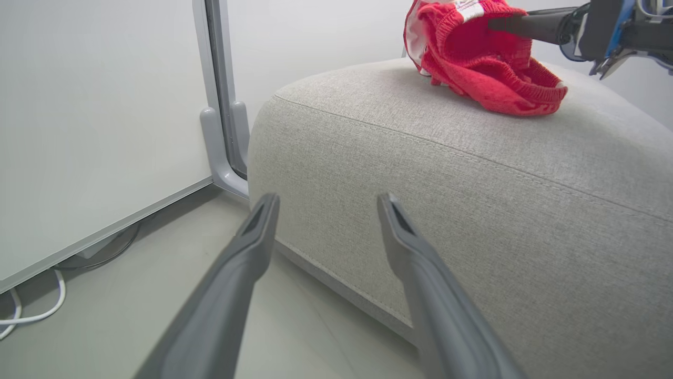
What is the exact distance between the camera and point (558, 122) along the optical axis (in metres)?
0.241

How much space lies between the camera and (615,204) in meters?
0.181

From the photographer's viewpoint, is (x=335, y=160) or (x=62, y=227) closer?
(x=335, y=160)

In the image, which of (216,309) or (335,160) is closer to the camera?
(216,309)

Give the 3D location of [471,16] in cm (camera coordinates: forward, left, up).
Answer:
(23.7, -12.7, 15.6)

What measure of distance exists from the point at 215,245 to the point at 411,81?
0.496 m

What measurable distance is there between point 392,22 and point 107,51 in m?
1.076

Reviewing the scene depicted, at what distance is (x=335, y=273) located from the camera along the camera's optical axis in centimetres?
35.5

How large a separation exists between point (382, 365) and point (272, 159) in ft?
1.136

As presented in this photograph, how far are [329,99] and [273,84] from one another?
1.432 ft

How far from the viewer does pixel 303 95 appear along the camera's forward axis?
0.334 meters

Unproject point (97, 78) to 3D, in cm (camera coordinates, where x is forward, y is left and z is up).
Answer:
(37.3, 36.4, 15.6)

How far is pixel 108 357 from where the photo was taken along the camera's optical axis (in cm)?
35.3

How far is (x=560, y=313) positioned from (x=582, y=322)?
16 millimetres

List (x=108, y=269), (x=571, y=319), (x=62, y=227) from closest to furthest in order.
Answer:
(x=571, y=319) → (x=62, y=227) → (x=108, y=269)

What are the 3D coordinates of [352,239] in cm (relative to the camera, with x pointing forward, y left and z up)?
(30.9, -1.8, -7.0)

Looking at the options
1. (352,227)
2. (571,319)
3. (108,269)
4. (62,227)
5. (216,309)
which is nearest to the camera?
(216,309)

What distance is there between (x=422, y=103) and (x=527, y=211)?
0.474 feet

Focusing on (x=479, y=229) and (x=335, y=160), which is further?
(x=335, y=160)

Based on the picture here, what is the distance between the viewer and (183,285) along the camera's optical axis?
0.463m

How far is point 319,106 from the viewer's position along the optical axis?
1.018 feet

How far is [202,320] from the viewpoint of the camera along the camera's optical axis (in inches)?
2.28

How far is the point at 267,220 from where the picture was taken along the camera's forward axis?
0.294 ft
